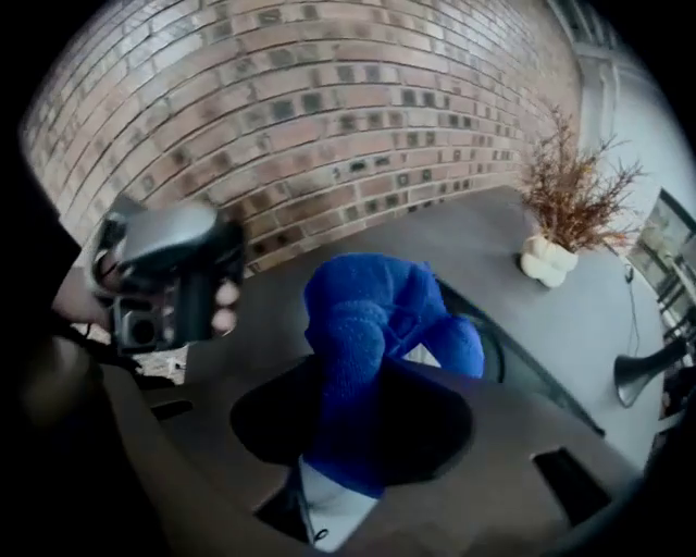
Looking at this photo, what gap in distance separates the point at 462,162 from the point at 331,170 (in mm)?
513

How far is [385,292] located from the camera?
0.111m

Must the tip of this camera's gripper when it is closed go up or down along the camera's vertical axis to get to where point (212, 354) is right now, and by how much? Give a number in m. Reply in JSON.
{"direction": "down", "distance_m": 0.083}

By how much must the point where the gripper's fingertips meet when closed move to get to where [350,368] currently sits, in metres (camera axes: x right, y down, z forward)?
(0.008, -0.001, -0.022)

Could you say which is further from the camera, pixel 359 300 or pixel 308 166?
pixel 308 166

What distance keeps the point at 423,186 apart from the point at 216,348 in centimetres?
70.5

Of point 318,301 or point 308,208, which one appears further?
point 308,208

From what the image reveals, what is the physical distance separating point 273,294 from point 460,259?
356mm

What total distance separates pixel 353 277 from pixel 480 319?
206mm

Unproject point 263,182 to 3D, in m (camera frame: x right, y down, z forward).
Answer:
(-0.201, -0.221, 0.334)

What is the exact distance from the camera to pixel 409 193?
0.495m

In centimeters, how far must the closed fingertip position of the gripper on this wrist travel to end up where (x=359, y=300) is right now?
3.9

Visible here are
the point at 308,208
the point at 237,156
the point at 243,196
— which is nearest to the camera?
the point at 237,156

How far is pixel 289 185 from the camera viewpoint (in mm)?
363

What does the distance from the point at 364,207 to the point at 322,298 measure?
17.09 inches

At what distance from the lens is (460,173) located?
19.84 inches

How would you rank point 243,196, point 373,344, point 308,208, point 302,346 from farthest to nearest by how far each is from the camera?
point 308,208 → point 243,196 → point 302,346 → point 373,344

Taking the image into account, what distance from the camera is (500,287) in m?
0.212

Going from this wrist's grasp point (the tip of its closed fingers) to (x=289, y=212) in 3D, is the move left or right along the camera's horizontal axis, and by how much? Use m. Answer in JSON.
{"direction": "left", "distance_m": 0.148}

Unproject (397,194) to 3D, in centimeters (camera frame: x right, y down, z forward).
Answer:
(15.7, -26.1, 48.4)

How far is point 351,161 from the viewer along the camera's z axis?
376mm

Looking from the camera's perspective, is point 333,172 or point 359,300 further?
point 333,172

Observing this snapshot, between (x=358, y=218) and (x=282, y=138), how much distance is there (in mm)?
299

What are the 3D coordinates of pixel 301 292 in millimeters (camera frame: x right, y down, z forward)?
(-83, 30, 285)

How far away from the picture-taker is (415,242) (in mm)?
326

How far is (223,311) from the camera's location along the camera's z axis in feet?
0.310

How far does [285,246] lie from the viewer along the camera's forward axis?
463 mm
